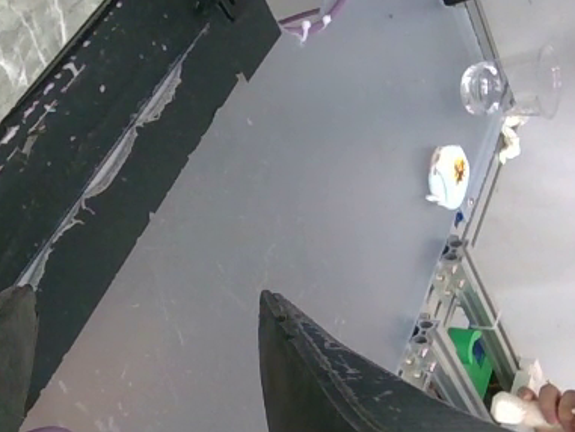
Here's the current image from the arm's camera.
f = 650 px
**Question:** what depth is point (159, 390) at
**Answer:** 17.9 inches

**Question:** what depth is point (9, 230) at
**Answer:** 14.1 inches

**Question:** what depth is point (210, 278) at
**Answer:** 19.5 inches

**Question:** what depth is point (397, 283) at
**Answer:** 29.1 inches

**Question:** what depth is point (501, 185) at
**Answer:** 39.5 inches

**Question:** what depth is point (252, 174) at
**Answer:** 21.1 inches

